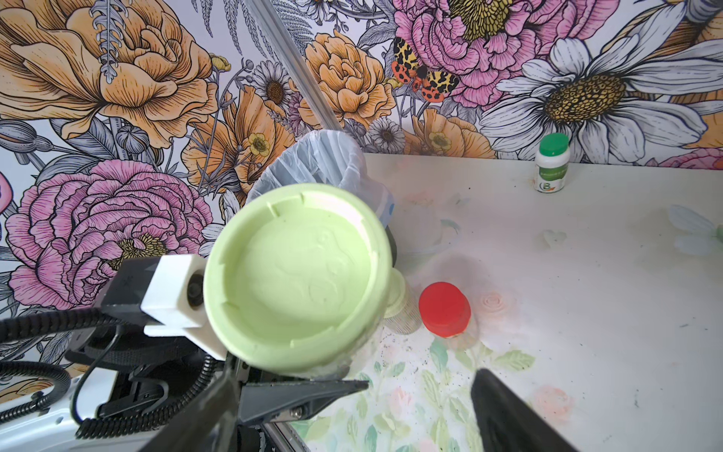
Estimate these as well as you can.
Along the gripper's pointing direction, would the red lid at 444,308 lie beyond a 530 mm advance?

No.

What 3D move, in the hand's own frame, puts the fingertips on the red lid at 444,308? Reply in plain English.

The TCP reaches the red lid at 444,308 after a tool-frame translation of 125 mm to the right, 157 mm down and 216 mm forward.

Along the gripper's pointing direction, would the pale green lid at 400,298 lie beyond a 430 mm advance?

No.

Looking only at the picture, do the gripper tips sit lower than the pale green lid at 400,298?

Yes.

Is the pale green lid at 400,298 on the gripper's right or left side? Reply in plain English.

Relative to the end effector, the pale green lid at 400,298 falls on the right.

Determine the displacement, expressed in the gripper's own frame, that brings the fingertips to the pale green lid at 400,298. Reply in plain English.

In the end effector's own frame, reaching the pale green lid at 400,298 takes a move of 69 mm to the right, 169 mm down and 250 mm forward.

